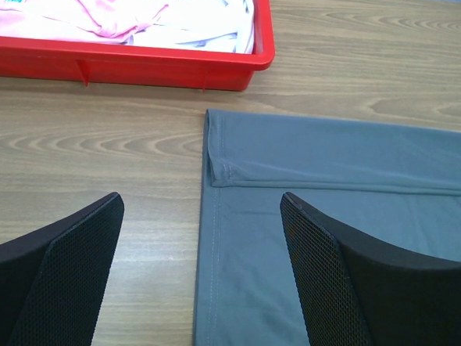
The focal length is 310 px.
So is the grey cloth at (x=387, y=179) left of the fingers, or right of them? right
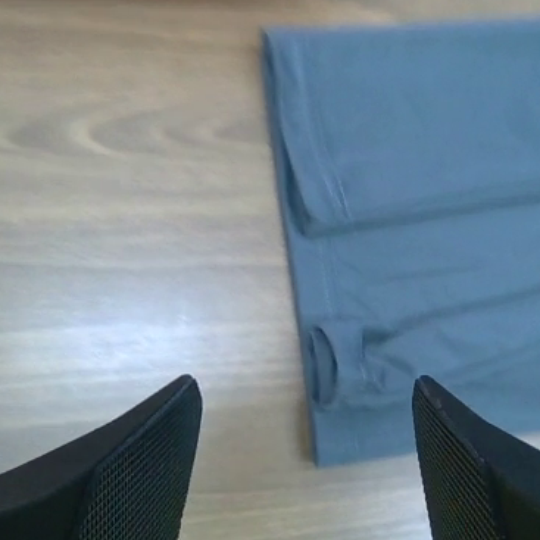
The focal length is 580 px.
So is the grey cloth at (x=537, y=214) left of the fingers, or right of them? right
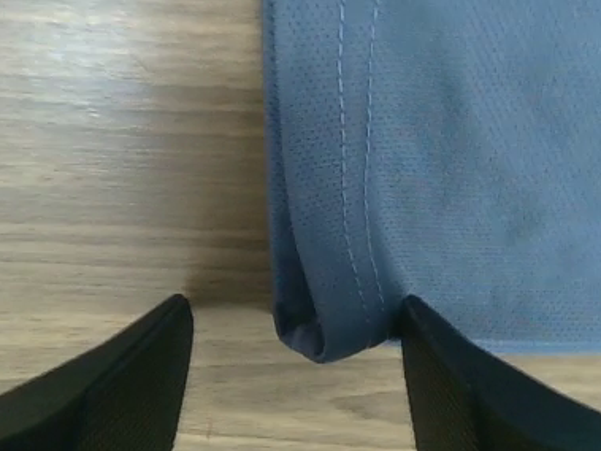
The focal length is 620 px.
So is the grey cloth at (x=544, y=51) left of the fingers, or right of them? right
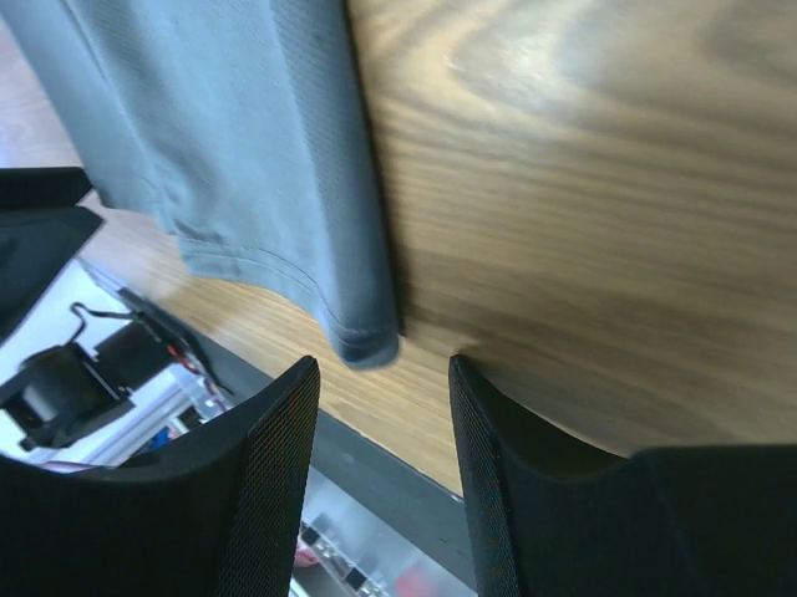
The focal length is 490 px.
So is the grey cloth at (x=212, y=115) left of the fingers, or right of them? left
